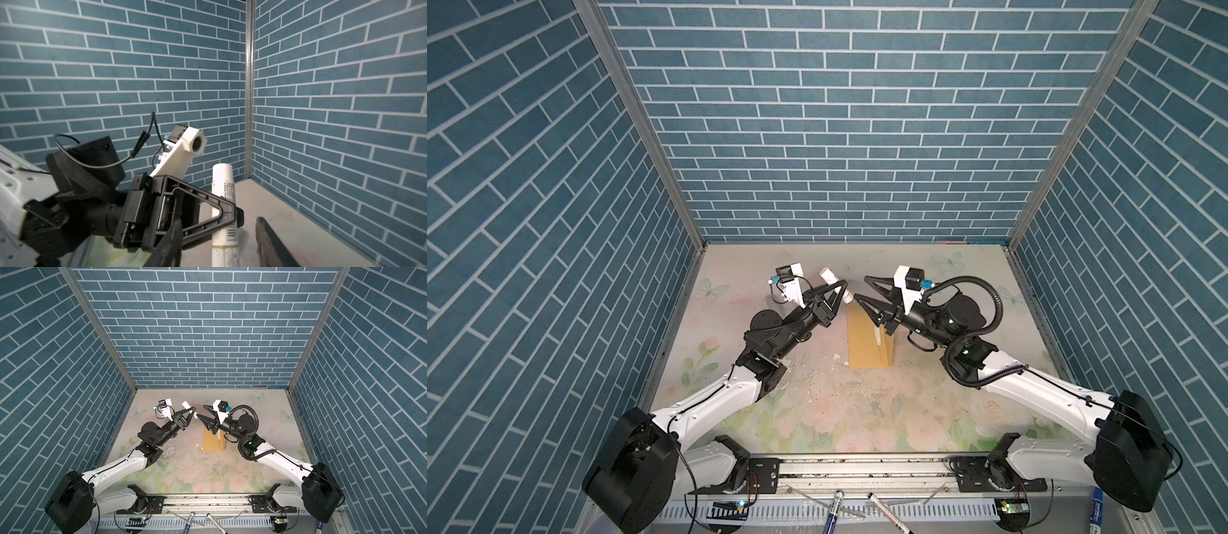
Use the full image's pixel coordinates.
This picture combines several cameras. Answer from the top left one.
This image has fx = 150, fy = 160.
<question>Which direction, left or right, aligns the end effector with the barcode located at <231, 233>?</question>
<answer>right</answer>
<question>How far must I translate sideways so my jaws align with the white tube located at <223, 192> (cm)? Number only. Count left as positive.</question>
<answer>-0.8</answer>
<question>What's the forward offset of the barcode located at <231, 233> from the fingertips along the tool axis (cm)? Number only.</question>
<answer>2.5</answer>
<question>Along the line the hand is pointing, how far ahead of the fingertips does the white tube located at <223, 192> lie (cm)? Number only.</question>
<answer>5.3</answer>
